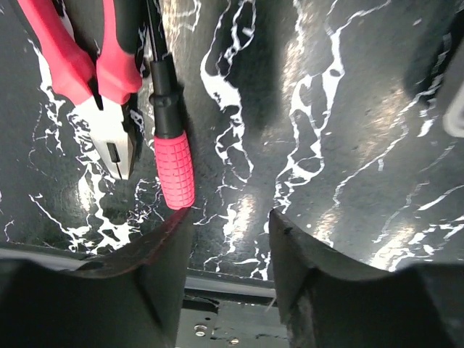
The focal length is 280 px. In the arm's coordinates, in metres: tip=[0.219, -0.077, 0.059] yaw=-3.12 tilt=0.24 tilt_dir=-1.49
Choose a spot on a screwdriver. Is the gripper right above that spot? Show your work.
Screwdriver: pixel (172, 156)
Spot straight below the gripper: (231, 159)
Error right in the picture ~ -0.035 m
Error up in the picture ~ 0.013 m
Picture right, in the arm's axes = (cos(yaw), sin(yaw)) = (cos(-3.12), sin(-3.12)) = (-1.000, -0.022)
Picture up, in the arm's axes = (-sin(yaw), cos(yaw)) = (0.022, -1.000)
Move = error right * picture right + error up * picture up = -0.035 * (-1.000, -0.022) + 0.013 * (0.022, -1.000) = (0.035, -0.012) m
Target = tip + move = (0.219, -0.077) + (0.035, -0.012) = (0.254, -0.089) m
Length of the move = sqrt(0.035**2 + (-0.012)**2) = 0.037 m
Lined up (within 0.02 m)? 0.037 >= 0.02, so no
